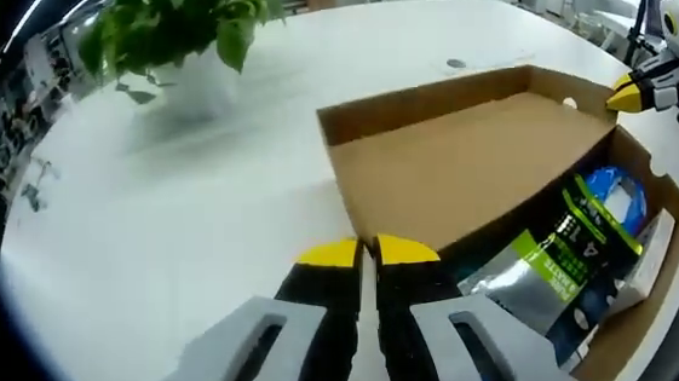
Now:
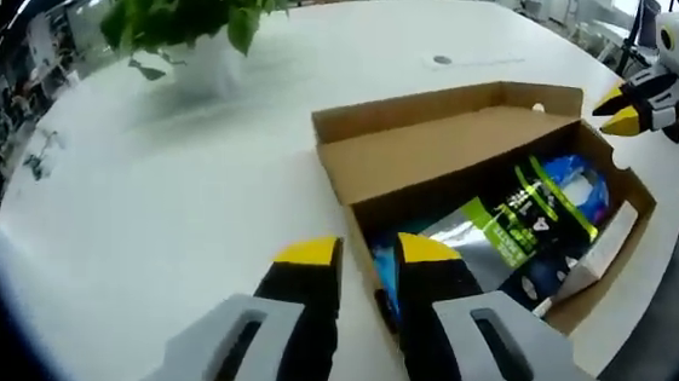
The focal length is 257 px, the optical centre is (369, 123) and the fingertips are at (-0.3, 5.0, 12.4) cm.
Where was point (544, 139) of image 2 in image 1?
[586, 155]
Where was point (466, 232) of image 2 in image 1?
[517, 270]
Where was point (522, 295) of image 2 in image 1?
[573, 328]
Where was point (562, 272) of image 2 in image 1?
[611, 296]
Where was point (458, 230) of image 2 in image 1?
[510, 270]
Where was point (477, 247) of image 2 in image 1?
[527, 284]
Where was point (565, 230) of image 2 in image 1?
[613, 252]
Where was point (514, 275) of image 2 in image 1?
[568, 309]
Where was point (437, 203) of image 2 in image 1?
[487, 244]
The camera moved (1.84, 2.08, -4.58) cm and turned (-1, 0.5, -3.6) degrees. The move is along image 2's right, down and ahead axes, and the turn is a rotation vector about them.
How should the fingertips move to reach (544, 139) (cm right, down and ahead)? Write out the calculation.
In image 1: (586, 155)
Lens distortion: too large to triangulate
Depth ≈ 21.6 cm
Right of the camera ≈ 17.8 cm
Down from the camera ≈ 1.6 cm
From the fingertips = (right, down, depth) − fingertips = (17.8, 1.6, 21.6) − (-0.3, 5.0, 12.4) = (18.1, -3.4, 9.2) cm
Between the fingers? no
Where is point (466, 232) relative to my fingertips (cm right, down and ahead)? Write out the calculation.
In image 1: (517, 270)
Lens distortion: too large to triangulate
Depth ≈ 19.1 cm
Right of the camera ≈ 8.2 cm
Down from the camera ≈ 9.2 cm
From the fingertips = (right, down, depth) − fingertips = (8.2, 9.2, 19.1) − (-0.3, 5.0, 12.4) = (8.5, 4.2, 6.7) cm
Between the fingers? no
